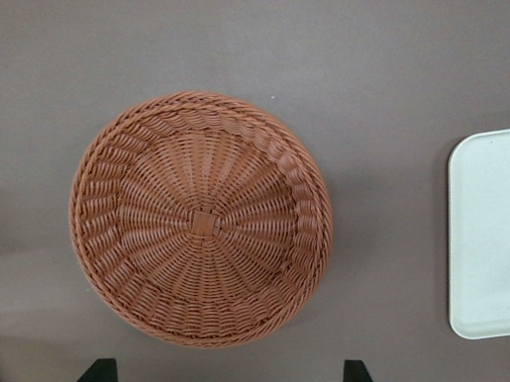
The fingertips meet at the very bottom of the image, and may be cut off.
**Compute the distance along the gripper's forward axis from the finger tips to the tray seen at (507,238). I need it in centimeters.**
31.1 cm

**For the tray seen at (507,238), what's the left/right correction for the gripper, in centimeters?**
31.6 cm to the right

